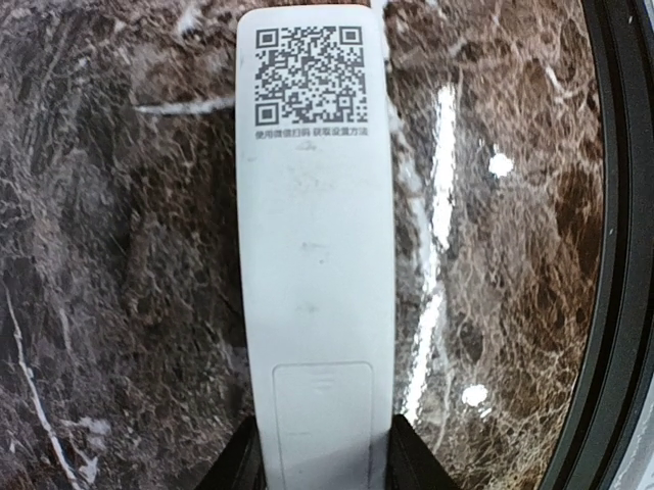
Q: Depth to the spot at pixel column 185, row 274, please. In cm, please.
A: Roughly 10.8 centimeters.
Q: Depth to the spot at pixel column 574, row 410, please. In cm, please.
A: Roughly 11.0 centimeters.
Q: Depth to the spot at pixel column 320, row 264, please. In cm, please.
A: Roughly 7.6 centimeters.
